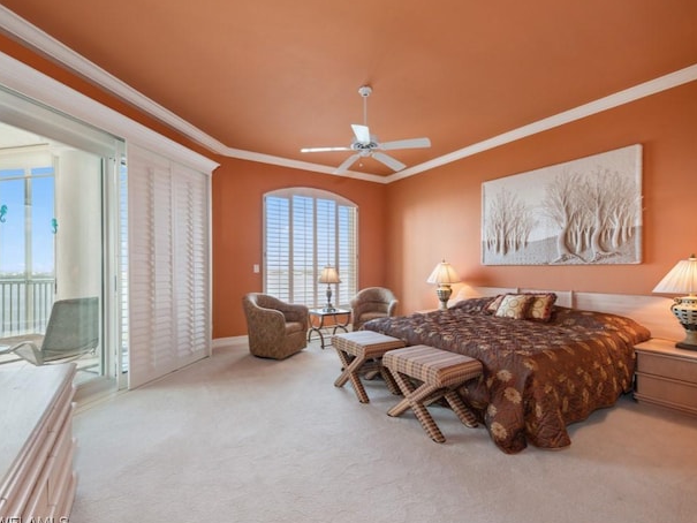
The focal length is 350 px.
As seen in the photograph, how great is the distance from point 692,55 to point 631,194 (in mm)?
1195

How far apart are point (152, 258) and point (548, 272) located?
14.7 ft

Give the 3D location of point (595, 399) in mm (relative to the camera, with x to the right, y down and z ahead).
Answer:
(1907, 1067, 2702)

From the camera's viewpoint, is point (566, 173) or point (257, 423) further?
point (566, 173)

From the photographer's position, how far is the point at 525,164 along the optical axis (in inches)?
176

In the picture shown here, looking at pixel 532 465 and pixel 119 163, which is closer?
pixel 532 465

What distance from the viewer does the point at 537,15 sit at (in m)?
2.45

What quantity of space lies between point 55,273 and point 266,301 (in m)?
2.36

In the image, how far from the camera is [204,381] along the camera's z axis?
3.63 m

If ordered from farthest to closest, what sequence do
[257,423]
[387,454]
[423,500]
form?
[257,423] → [387,454] → [423,500]

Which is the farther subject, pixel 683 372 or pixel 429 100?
pixel 429 100

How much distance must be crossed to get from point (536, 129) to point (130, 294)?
194 inches

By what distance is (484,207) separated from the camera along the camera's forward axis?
16.2 ft

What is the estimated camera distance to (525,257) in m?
4.39

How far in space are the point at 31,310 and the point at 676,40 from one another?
586 cm

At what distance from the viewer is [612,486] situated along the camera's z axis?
1903 mm

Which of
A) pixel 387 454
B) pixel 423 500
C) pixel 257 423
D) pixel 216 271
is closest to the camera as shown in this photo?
pixel 423 500

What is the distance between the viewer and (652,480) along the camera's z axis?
6.40 feet

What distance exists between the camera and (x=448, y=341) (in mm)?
2971

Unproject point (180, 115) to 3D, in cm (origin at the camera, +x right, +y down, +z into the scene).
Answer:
(-199, -172, 415)

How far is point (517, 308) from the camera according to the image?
3798 mm

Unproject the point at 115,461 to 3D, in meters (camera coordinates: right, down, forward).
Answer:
(-1.44, 1.24, 2.16)

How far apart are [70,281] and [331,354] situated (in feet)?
9.87
